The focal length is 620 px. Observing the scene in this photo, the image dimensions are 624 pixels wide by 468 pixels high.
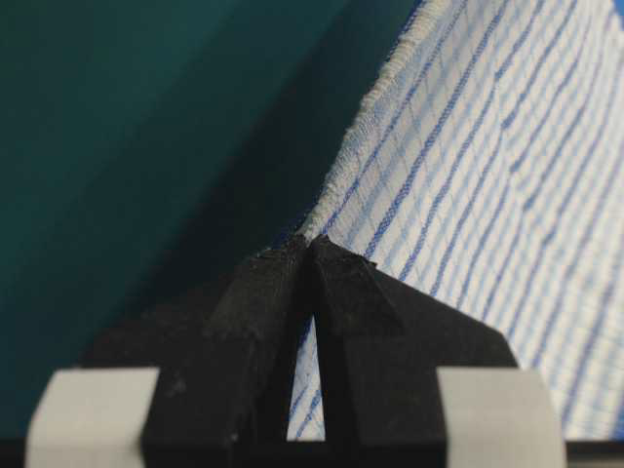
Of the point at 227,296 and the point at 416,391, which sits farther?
the point at 227,296

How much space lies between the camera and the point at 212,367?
0.086m

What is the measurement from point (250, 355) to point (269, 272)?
3.7 centimetres

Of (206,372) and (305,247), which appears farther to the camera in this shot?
(305,247)

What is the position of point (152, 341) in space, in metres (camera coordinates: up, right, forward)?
(-0.017, -0.022, 0.092)

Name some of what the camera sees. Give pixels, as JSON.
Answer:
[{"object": "towel", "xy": [487, 175]}]

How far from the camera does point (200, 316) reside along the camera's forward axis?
0.103m

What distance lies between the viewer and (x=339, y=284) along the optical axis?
0.120 meters

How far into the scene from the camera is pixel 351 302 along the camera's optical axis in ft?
0.356

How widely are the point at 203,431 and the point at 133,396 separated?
0.011 meters

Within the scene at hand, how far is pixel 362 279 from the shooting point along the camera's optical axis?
4.75 inches

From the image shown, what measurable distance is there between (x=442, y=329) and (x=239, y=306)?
3.3cm

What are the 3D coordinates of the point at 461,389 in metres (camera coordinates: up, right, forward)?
(-0.020, 0.020, 0.078)

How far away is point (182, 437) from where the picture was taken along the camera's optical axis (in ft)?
0.232

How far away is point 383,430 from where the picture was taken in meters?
0.072

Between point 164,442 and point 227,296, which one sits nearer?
point 164,442

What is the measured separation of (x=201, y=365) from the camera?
0.285ft
